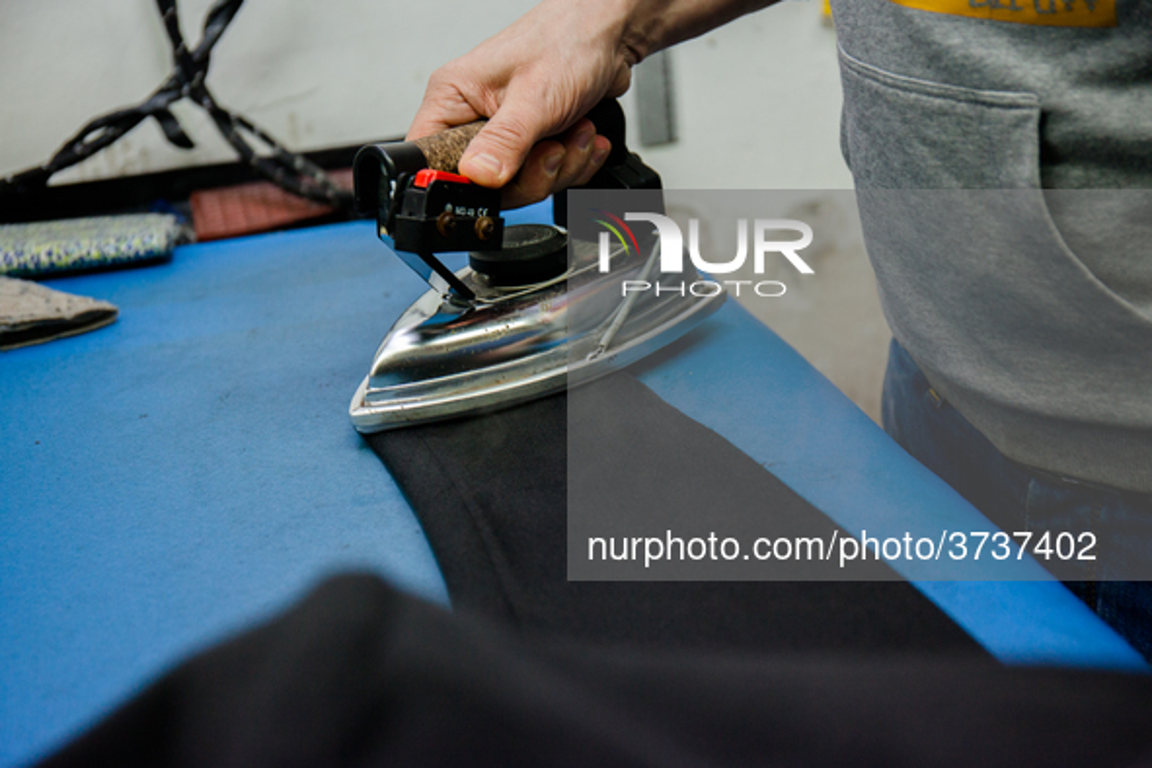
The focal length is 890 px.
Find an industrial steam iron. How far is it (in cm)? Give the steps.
Pixel: (509, 287)
Edges: (392, 326), (720, 291)
Size in the image = √((720 - 392)² + (326 - 291)²) = 330 px
Real size ≈ 16.8 cm
Depth = focal length · real size / size in the image = 890 · 16.8 / 330 = 45.3 cm
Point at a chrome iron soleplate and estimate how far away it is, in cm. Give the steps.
Pixel: (513, 379)
Edges: (353, 422), (724, 301)
Size in the image = √((724 - 353)² + (422 - 301)²) = 390 px
Real size ≈ 19.3 cm
Depth = focal length · real size / size in the image = 890 · 19.3 / 390 = 44.0 cm
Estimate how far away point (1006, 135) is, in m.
0.336
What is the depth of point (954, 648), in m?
0.300
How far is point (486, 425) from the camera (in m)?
0.430
